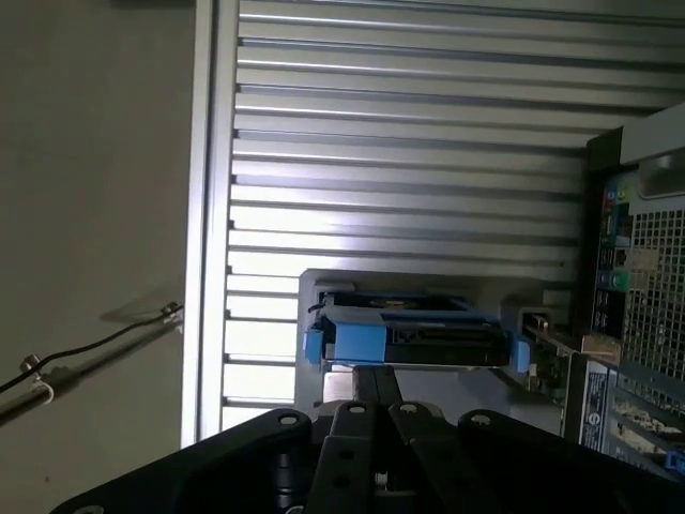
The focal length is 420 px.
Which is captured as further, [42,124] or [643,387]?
[42,124]

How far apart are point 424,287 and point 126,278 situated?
1.010 m

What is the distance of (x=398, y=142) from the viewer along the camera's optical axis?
372mm

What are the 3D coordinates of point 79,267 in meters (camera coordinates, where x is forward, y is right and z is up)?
(1.136, -0.714, -0.014)

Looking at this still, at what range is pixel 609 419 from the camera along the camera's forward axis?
1.168ft

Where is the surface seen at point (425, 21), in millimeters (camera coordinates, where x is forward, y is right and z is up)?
(368, 72, 211)

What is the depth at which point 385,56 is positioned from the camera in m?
0.369

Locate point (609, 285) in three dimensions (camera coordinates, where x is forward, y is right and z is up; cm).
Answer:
(34.3, 21.8, -1.9)

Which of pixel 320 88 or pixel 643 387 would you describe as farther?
pixel 320 88

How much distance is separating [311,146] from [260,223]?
0.081 meters

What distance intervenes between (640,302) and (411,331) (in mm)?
202

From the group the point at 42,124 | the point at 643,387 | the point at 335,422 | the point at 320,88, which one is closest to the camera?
the point at 335,422

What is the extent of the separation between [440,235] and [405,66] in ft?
0.495

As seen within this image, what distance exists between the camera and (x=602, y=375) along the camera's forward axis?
36.5 cm

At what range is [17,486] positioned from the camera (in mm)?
1151

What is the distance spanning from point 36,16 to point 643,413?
1.525m

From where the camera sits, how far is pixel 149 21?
113.1 centimetres

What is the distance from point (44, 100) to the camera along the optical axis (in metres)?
1.124

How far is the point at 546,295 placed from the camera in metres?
0.380

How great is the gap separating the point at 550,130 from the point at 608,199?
0.257ft

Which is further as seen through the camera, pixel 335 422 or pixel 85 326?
pixel 85 326

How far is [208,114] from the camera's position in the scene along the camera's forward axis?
1.214 feet

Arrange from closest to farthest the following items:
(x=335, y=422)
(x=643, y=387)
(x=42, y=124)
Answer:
1. (x=335, y=422)
2. (x=643, y=387)
3. (x=42, y=124)
